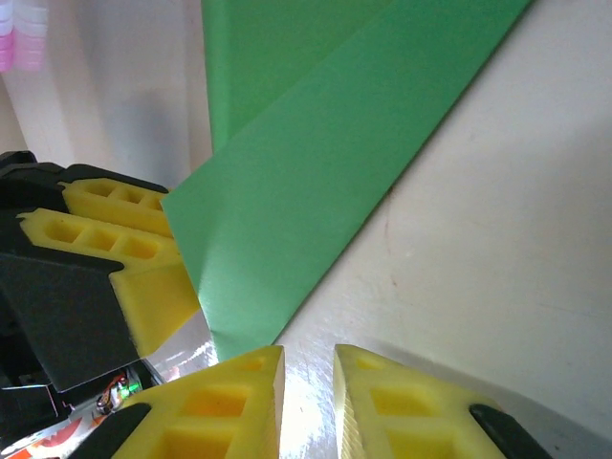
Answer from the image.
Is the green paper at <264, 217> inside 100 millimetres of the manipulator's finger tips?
Yes

